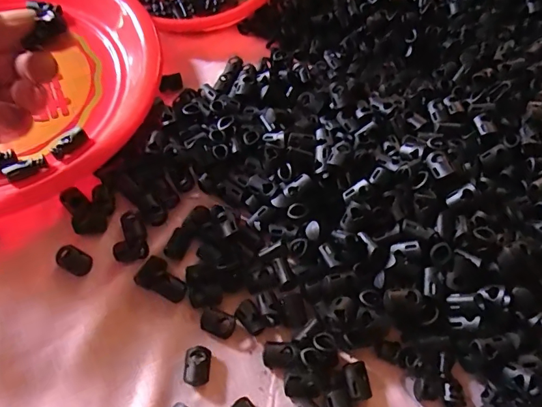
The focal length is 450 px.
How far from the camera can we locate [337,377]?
9.91 inches

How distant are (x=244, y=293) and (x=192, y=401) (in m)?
0.07

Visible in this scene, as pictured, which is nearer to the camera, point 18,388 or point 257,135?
point 18,388

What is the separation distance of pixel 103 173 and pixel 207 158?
72 mm

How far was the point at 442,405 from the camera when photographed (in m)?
0.25

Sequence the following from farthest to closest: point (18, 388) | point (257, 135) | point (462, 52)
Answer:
1. point (462, 52)
2. point (257, 135)
3. point (18, 388)

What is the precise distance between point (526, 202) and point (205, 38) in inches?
11.13

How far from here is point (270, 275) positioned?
0.908ft

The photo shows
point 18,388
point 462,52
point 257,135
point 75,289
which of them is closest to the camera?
point 18,388

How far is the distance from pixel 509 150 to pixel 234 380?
0.24m

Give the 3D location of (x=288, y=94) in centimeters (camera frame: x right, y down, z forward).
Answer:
(1.3, -8.5, 34.5)

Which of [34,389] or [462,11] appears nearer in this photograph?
[34,389]

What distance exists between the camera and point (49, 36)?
0.863ft

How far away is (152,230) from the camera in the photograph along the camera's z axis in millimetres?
293

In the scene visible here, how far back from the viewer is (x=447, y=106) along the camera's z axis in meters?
0.34

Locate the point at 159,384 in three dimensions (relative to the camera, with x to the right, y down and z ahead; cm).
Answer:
(-6.2, 10.1, 24.8)

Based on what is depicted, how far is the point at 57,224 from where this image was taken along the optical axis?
0.29m

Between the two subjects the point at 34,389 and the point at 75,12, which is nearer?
the point at 34,389

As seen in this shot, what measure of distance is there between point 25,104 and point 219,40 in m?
0.18

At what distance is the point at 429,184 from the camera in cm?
28.5

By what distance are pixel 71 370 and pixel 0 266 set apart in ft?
0.28

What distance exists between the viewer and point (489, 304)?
25.3cm

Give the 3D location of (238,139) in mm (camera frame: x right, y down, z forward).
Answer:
(-23, -46, 317)
